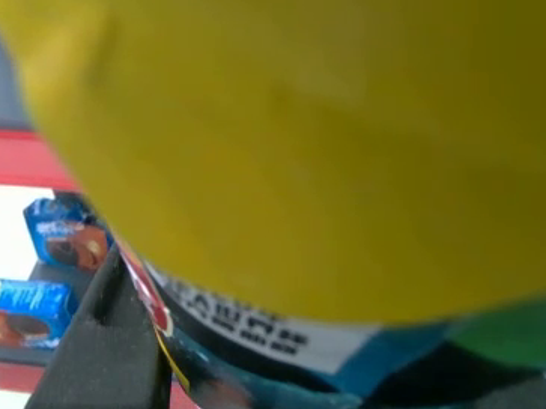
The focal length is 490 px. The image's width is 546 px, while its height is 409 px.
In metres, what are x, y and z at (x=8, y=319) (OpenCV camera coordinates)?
(-0.329, 0.143, 0.592)

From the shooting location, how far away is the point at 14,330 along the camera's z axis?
23.84 inches

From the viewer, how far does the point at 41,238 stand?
67.0 centimetres

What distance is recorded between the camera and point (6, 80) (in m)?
0.350

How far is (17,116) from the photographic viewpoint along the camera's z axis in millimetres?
322

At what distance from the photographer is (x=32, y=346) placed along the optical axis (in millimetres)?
621

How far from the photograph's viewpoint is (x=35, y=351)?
623 millimetres

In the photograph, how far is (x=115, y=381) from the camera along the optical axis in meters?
0.070

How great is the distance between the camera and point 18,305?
58.9 centimetres

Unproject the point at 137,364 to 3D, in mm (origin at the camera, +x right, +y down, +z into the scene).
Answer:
(-20, 24, 73)

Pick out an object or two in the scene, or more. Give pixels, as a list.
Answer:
- yellow-lidded can (349,107)
